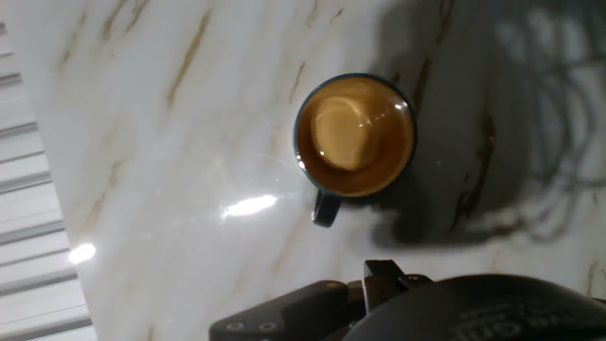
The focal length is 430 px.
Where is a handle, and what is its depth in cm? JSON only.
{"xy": [327, 200], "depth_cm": 29.7}
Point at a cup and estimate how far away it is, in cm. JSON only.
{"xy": [354, 126], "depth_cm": 37.9}
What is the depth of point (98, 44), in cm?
37.4
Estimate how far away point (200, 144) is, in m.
0.380
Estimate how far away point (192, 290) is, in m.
0.386
